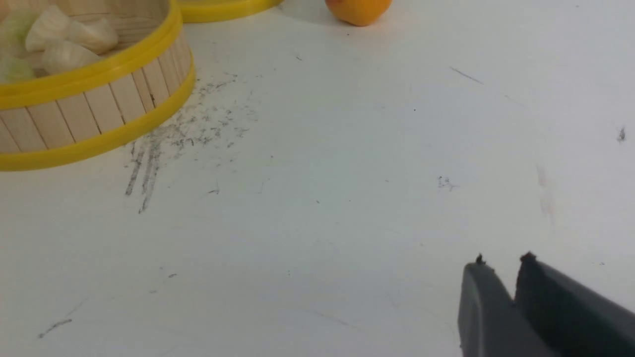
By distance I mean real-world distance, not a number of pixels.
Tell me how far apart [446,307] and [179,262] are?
15.5cm

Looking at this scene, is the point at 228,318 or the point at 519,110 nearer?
the point at 228,318

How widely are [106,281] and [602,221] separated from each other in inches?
11.77

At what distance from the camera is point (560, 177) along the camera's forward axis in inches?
12.20

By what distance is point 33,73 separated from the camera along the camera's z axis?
0.38 m

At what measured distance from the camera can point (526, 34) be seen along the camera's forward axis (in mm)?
470

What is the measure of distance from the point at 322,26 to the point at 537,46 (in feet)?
0.74

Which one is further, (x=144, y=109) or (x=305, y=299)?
(x=144, y=109)

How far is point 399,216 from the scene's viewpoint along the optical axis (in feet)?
0.95

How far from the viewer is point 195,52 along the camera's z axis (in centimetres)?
46.8

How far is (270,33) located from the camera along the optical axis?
0.49 meters

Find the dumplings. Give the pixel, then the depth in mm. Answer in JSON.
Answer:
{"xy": [65, 55], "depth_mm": 383}

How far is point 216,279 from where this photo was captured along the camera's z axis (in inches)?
10.18

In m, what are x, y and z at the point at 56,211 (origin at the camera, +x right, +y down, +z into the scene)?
(-0.181, 0.017, 0.302)

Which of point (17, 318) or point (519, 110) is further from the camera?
point (519, 110)

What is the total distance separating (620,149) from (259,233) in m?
0.27

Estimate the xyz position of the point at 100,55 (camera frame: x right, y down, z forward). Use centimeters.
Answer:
(-21.4, -12.4, 42.7)

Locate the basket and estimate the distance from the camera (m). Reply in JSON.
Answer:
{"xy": [99, 106], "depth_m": 0.323}

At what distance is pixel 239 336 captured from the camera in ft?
0.76
